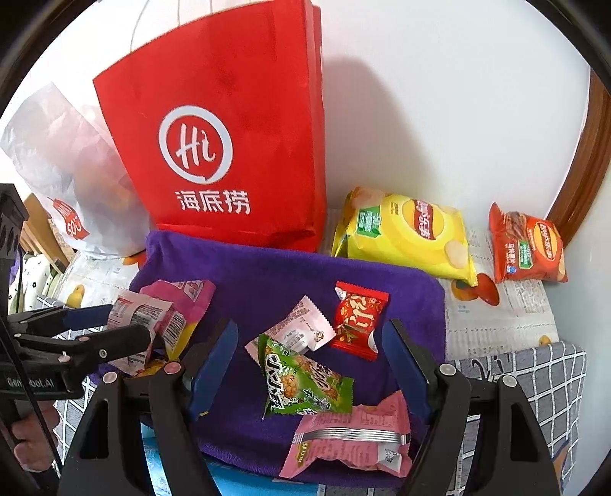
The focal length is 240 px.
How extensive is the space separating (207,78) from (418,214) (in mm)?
268

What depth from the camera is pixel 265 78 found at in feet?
0.410

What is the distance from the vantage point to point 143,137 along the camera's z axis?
0.552 ft

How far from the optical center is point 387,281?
0.762 feet

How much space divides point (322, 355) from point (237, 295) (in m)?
0.113

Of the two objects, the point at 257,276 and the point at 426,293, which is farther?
the point at 257,276

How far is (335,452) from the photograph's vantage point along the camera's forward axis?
0.377 feet

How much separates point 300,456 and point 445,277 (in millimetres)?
241

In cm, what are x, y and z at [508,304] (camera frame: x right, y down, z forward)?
(27.0, 6.1, 23.2)

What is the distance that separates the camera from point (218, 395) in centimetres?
18.1

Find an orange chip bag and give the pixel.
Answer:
(529, 246)

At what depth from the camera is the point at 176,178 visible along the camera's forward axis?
8.24 inches

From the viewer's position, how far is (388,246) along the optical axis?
248mm

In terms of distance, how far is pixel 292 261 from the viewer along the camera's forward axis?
0.247m

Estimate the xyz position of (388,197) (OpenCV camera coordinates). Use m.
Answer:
(0.100, -0.081, 0.285)

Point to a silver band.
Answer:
(351, 436)

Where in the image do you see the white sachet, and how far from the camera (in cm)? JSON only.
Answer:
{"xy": [298, 328], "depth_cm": 20.8}

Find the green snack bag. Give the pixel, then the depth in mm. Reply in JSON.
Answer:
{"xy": [306, 378], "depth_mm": 146}

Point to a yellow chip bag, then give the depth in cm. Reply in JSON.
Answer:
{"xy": [409, 233], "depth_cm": 25.4}

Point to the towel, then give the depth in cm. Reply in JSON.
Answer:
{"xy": [267, 275], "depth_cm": 25.7}

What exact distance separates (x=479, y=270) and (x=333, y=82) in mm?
313

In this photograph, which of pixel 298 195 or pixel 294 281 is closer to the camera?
pixel 298 195

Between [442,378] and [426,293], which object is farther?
[426,293]
